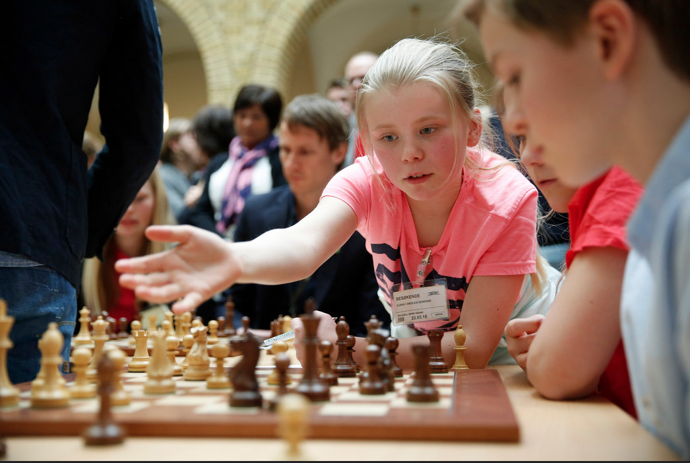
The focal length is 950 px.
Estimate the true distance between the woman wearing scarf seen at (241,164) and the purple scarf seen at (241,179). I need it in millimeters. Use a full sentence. As the crow flies, the woman wearing scarf seen at (241,164) to the purple scarf seen at (241,179) is 102 mm.
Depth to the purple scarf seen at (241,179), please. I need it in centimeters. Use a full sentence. The distance from the camera to the purple scarf seen at (241,179) is 380.3 cm.
